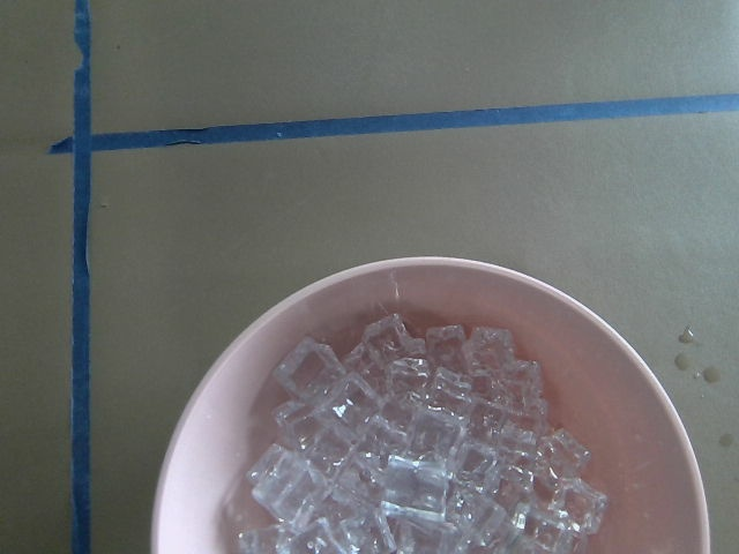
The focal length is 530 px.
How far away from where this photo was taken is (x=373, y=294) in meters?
0.231

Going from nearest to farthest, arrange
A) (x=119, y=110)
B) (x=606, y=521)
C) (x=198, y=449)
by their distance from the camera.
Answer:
(x=198, y=449), (x=606, y=521), (x=119, y=110)

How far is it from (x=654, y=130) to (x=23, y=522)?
0.420 m

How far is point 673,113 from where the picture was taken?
317 millimetres

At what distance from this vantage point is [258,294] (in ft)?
0.995

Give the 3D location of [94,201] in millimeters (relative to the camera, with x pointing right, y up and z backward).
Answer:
(-160, 43, -308)

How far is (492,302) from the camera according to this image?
232 millimetres

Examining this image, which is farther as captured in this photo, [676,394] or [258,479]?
[676,394]

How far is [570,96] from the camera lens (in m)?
0.318

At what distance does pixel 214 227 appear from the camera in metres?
0.307

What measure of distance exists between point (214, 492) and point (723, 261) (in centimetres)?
30.0

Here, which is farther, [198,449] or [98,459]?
[98,459]

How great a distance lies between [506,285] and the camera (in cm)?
21.2

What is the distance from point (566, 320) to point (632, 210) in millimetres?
134

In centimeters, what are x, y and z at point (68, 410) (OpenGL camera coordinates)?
(-16.7, -7.5, -29.5)

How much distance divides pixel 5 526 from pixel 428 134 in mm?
321

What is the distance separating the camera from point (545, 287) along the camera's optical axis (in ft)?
0.672
